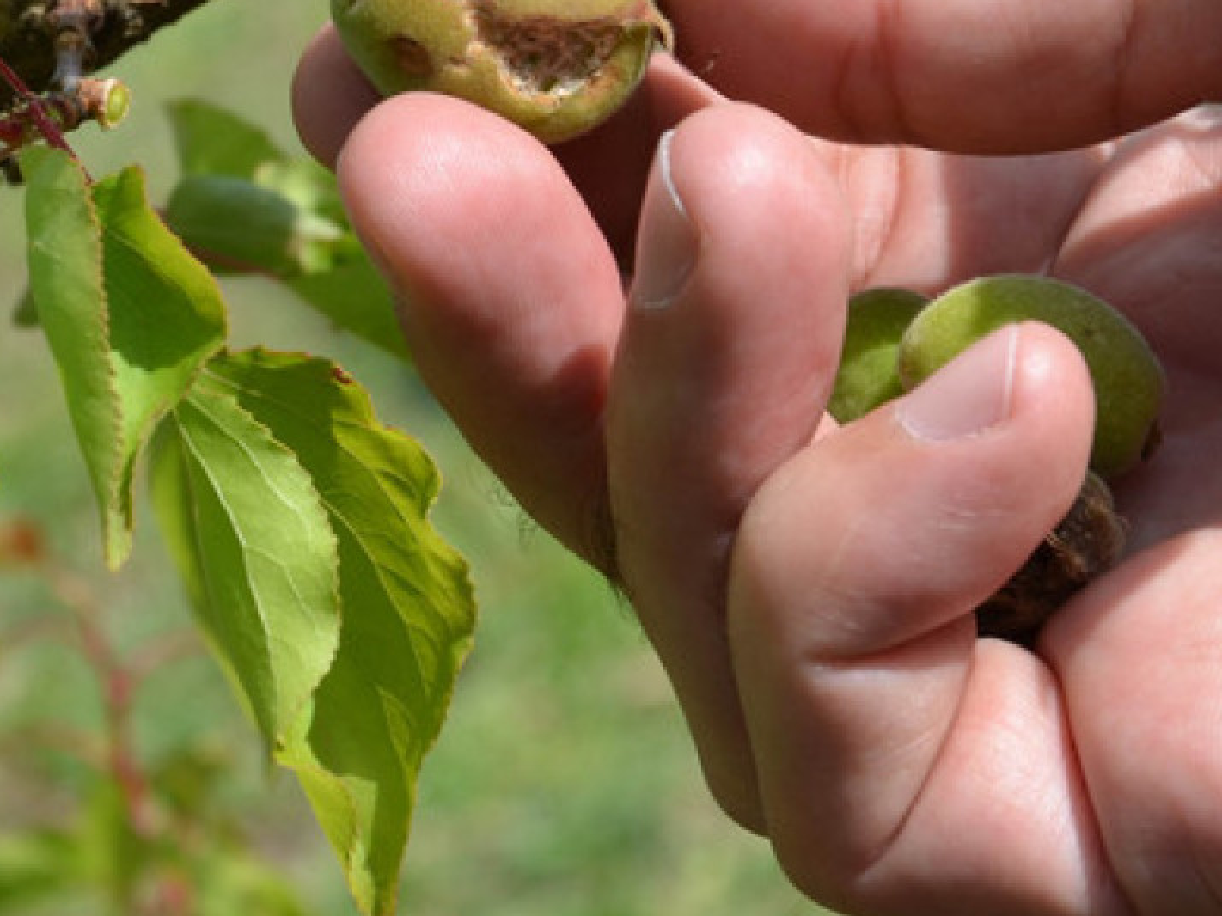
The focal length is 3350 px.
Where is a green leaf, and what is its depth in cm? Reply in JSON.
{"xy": [116, 320], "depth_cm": 26.4}
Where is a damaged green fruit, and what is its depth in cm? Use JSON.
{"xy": [497, 2], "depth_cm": 29.9}
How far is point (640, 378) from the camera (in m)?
0.29
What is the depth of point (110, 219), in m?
0.27
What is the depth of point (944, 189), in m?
0.37
